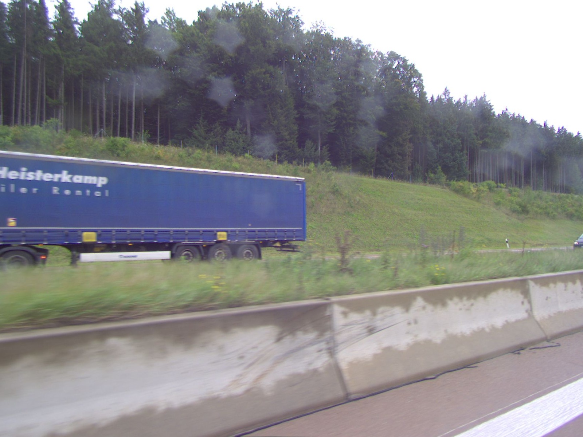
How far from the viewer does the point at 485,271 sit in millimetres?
5074

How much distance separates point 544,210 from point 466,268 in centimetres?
8194

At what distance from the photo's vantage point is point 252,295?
307 cm

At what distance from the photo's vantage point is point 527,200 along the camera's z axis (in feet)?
249

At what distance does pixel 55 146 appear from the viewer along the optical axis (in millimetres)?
32167

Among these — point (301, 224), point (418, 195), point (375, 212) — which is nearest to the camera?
point (301, 224)

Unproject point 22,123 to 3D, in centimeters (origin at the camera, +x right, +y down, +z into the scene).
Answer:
(-3208, -1087, 4124)

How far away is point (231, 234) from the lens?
15.2 meters

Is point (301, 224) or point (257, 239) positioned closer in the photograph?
point (257, 239)

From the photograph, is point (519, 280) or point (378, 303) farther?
point (519, 280)

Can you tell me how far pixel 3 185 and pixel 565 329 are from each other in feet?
47.4

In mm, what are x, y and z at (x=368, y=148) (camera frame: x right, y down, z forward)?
(14535, -12780, 69085)

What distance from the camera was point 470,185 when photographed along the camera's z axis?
70451 millimetres

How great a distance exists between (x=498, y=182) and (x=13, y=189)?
84759 millimetres

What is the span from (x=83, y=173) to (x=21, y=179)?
1821 mm

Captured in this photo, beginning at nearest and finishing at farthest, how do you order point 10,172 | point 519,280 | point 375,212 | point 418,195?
point 519,280 < point 10,172 < point 375,212 < point 418,195

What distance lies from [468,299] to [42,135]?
1480 inches

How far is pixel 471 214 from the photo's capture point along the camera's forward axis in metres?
56.6

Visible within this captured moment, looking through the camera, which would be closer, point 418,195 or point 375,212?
point 375,212

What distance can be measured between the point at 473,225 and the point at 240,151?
35.6 m

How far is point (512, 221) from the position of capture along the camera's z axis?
58.5m

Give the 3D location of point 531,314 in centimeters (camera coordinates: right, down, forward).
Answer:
(330, 127, 512)

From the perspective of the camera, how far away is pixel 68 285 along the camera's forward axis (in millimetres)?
3006
